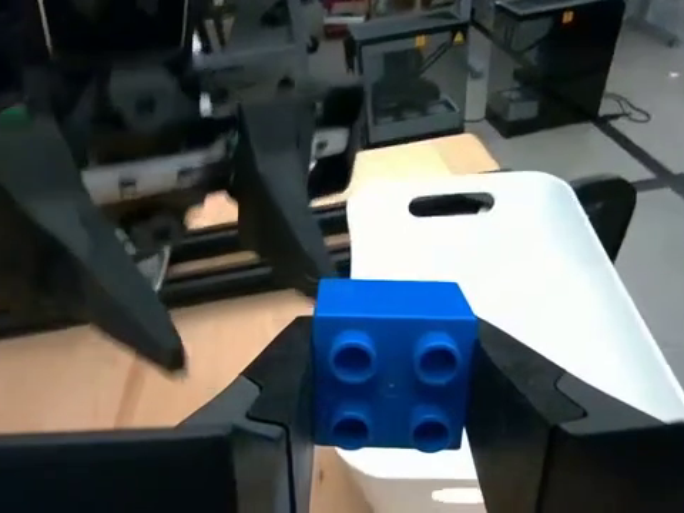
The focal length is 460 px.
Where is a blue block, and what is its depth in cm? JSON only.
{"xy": [392, 327], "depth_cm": 9.5}
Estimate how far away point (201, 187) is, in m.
0.17
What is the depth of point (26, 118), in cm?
12.4
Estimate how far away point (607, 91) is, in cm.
242.5
